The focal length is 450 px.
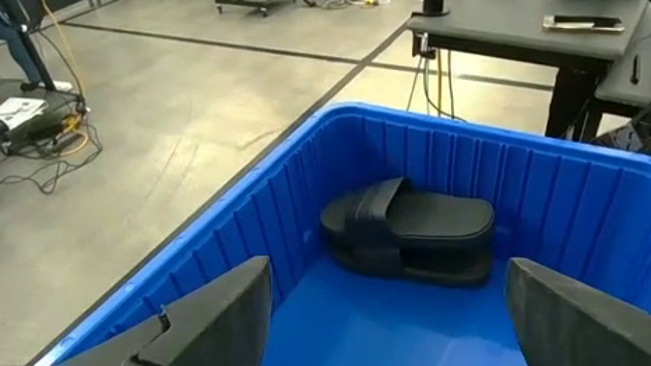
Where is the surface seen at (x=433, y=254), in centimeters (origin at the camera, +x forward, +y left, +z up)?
(59.9, -14.6, -9.7)

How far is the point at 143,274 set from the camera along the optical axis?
41.0cm

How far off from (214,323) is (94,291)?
2.026 m

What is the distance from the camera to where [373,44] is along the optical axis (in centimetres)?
345.4

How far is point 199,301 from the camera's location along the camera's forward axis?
8.0 cm

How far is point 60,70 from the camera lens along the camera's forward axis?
3387 mm

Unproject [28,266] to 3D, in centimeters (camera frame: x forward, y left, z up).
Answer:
(199.0, 127.6, -36.0)

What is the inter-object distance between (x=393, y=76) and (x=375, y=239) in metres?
2.558

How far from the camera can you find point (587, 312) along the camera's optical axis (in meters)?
0.073

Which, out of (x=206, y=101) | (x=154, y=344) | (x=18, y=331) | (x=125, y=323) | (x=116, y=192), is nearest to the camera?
(x=154, y=344)

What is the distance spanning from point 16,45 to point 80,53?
1.088 metres

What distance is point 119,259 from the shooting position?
6.450ft

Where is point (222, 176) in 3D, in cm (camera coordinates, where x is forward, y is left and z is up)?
(234.8, 52.2, 3.0)

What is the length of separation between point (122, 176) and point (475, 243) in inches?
90.10

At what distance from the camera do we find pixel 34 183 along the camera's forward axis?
8.170ft

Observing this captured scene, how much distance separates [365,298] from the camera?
0.607 metres

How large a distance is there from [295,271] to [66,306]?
5.097 feet

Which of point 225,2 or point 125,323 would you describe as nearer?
point 125,323

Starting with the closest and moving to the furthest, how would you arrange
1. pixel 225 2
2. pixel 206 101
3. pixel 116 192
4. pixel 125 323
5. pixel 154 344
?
pixel 154 344, pixel 125 323, pixel 116 192, pixel 206 101, pixel 225 2

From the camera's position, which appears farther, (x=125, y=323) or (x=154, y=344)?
(x=125, y=323)

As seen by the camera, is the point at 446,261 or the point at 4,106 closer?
the point at 446,261

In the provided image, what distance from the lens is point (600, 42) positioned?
32.92 inches

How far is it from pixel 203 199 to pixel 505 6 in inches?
64.14
